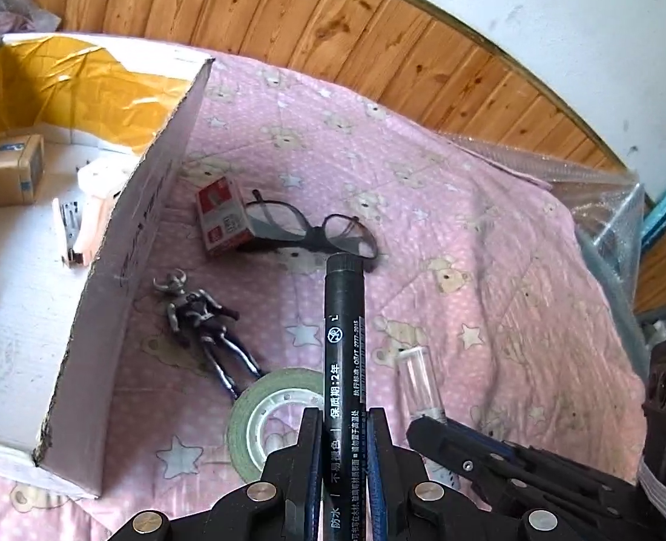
farther from camera: the small red-and-white pack or point [300, 146]?
point [300, 146]

Which sits closer to the camera, the black marker pen or point [103, 358], in this frame?
black marker pen

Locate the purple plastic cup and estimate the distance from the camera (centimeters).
purple plastic cup not found

